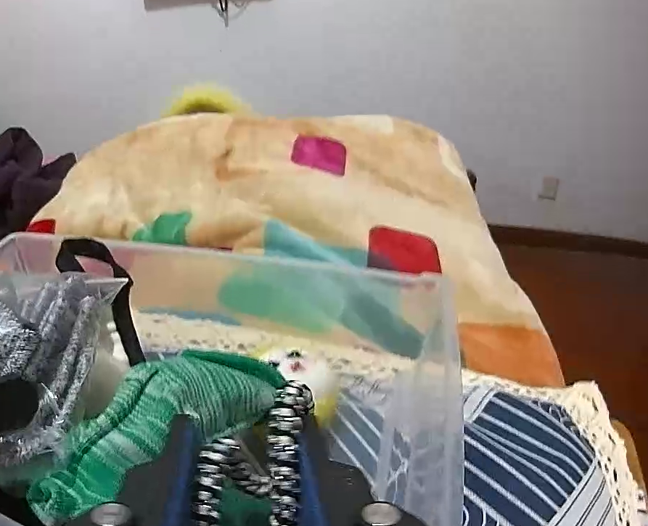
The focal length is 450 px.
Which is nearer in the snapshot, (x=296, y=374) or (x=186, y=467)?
(x=186, y=467)

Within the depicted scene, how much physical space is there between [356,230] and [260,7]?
1.062 m

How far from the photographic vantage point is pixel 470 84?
138.5cm

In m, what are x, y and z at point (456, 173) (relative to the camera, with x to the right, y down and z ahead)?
(0.224, -0.153, 0.725)

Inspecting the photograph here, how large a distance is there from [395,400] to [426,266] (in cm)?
28.3

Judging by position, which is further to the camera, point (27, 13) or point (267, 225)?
point (27, 13)

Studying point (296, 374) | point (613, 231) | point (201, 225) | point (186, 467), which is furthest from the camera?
point (613, 231)

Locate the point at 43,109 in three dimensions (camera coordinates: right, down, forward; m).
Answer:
(-0.978, -0.600, 1.339)

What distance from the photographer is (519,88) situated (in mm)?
1384

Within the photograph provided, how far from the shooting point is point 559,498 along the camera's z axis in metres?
0.162

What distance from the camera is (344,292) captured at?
212 millimetres

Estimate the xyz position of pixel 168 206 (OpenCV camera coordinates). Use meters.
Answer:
(-0.211, -0.082, 0.591)

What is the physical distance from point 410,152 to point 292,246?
1.156 feet

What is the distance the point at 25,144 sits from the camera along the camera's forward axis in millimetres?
710

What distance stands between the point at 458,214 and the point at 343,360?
1.485 feet

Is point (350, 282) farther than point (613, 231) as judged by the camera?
No

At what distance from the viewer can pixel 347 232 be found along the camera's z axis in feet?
1.748

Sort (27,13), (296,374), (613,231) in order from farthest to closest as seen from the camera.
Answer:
(613,231), (27,13), (296,374)

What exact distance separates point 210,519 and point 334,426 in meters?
0.121

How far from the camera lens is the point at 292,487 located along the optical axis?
10.2 centimetres

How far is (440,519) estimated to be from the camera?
0.332 feet

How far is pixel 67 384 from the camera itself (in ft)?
0.399

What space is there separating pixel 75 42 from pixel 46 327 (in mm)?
1545
